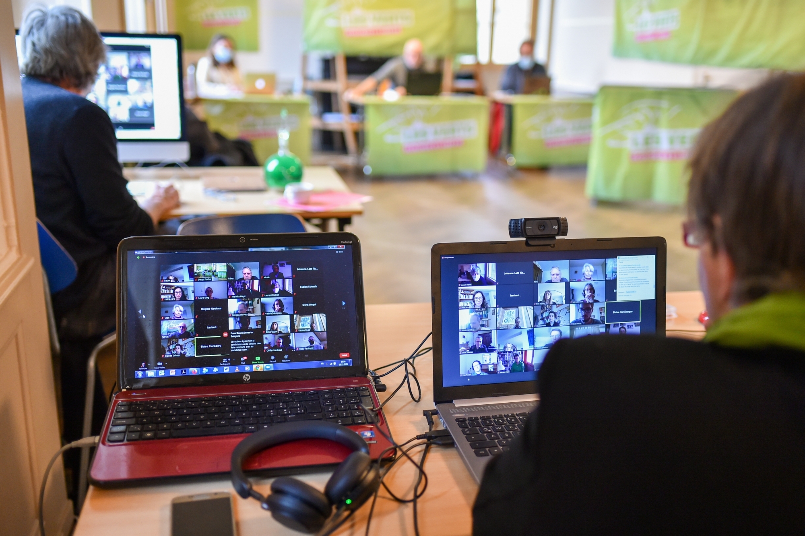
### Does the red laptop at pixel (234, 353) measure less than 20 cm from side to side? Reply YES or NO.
NO

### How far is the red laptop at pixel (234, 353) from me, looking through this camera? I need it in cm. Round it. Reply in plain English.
From the viewpoint of this photo, the red laptop at pixel (234, 353) is 142 cm away.

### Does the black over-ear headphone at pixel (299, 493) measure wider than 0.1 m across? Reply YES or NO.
YES

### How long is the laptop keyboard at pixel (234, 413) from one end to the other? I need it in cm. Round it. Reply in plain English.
The estimate for the length of the laptop keyboard at pixel (234, 413) is 36 cm.

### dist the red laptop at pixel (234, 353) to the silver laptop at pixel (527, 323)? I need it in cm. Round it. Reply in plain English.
The distance of the red laptop at pixel (234, 353) from the silver laptop at pixel (527, 323) is about 44 cm.

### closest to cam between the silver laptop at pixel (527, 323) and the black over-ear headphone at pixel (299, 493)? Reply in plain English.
Of the black over-ear headphone at pixel (299, 493) and the silver laptop at pixel (527, 323), the one nearer the lens is the black over-ear headphone.

